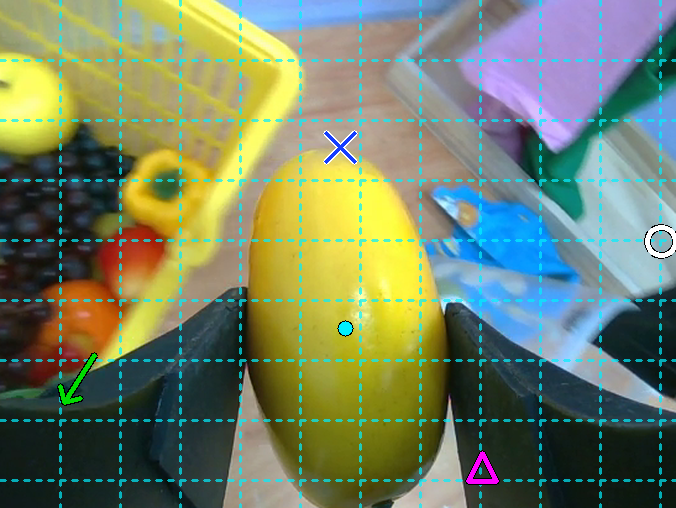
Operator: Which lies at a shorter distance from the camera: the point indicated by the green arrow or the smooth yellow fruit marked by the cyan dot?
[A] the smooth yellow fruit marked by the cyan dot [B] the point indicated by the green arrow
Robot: B
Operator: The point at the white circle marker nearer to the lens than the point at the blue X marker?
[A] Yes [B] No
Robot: B
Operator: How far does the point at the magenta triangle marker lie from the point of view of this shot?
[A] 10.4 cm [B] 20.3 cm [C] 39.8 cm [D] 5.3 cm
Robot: A
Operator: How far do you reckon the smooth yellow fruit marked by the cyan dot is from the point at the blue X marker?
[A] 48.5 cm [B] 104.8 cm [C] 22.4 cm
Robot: A
